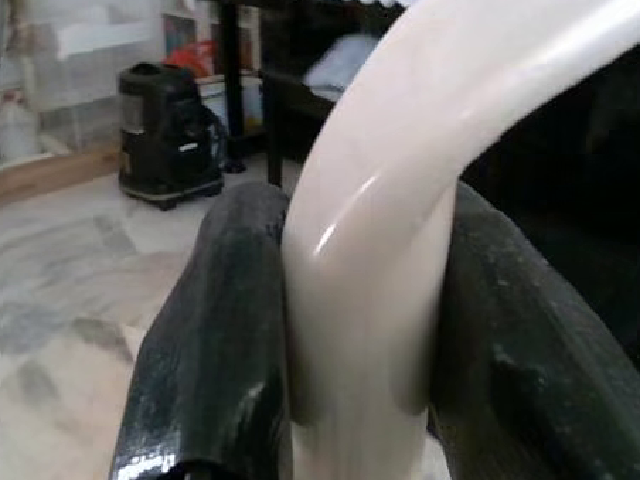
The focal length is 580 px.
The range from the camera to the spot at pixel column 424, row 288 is 6.6 cm.
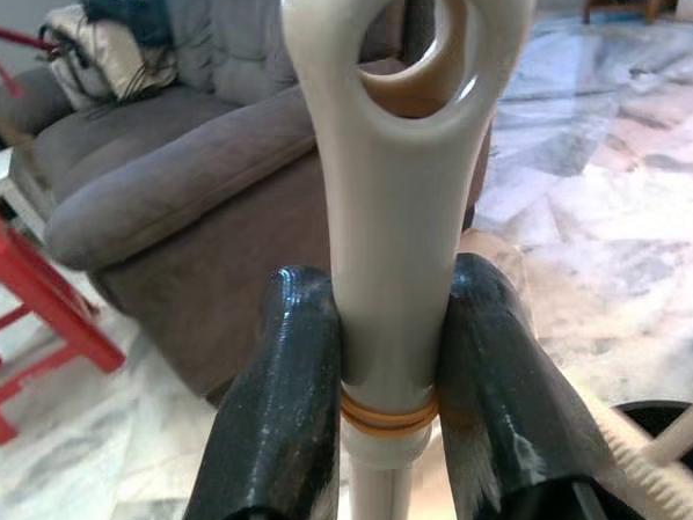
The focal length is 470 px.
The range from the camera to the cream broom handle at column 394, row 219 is 6.7 cm.
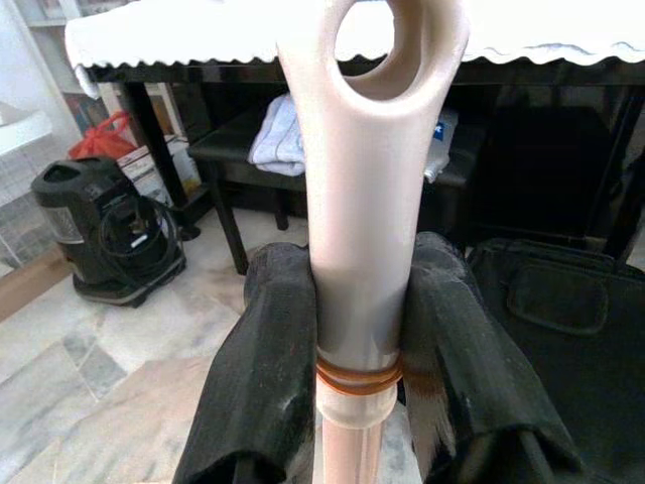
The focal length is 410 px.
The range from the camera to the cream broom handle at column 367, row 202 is 7.0 cm.
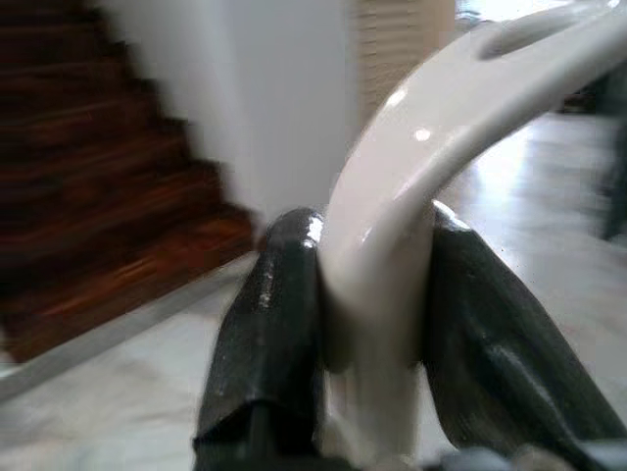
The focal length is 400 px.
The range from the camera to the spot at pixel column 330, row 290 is 6.7 cm.
